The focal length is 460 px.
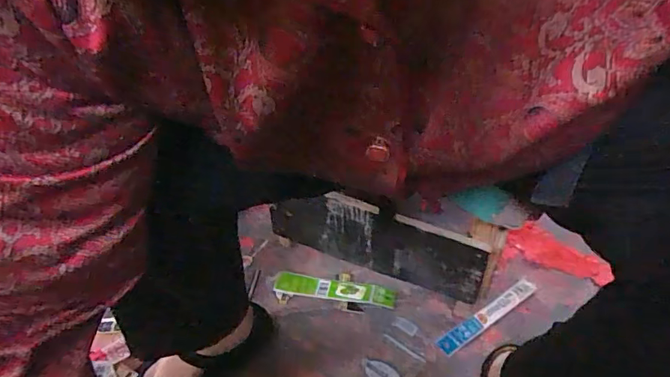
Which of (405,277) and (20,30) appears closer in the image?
(20,30)

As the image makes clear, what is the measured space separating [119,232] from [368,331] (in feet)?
1.458

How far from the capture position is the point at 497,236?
1.694 ft

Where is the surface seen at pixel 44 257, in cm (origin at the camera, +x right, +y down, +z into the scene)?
(-14.1, 3.4, 22.2)

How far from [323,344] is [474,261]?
0.230 metres

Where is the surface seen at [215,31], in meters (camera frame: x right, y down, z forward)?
(-0.044, -0.058, 0.170)

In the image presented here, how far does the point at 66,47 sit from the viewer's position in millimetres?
164

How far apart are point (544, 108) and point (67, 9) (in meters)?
0.180

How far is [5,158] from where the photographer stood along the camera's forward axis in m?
0.192

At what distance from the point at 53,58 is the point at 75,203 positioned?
0.079 metres

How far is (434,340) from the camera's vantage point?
23.86 inches

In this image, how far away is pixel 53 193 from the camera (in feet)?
0.682

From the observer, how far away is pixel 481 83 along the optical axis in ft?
0.626

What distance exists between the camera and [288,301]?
2.155ft

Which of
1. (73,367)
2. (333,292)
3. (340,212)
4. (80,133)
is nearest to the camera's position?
(80,133)

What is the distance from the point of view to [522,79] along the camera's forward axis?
0.614ft

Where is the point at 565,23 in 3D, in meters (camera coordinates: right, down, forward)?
(0.089, -0.063, 0.176)

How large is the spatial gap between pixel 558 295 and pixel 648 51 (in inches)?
22.62

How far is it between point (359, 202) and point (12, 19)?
0.449 meters

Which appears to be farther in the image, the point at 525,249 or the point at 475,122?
the point at 525,249

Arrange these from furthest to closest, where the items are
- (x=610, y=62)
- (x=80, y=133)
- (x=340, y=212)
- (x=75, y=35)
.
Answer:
(x=340, y=212), (x=80, y=133), (x=610, y=62), (x=75, y=35)

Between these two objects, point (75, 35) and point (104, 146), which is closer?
point (75, 35)

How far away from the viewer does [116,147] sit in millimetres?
216
